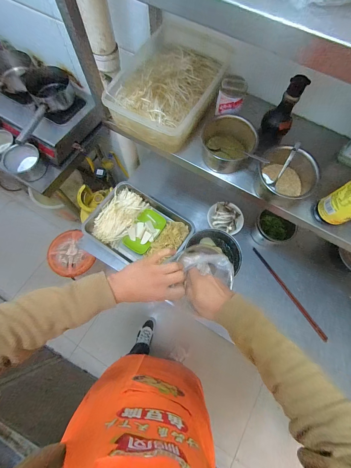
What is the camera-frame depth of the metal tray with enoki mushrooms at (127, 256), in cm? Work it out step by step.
Opposite edges: (103, 200), (180, 252)
Real size parallel to the image plane ~ 39.4 cm
Apparent size = sqrt((180 - 103)**2 + (252 - 200)**2) = 93 px
Focal length ~ 210 px
Depth = focal length * real size / apparent size = 210 * 39.4 / 93 = 89.0 cm
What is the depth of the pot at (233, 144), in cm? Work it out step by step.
Opposite edges: (229, 114), (229, 174)
Real size parallel to the image plane ~ 15.1 cm
Apparent size = 174 - 114 = 60 px
Depth = focal length * real size / apparent size = 210 * 15.1 / 60 = 52.9 cm
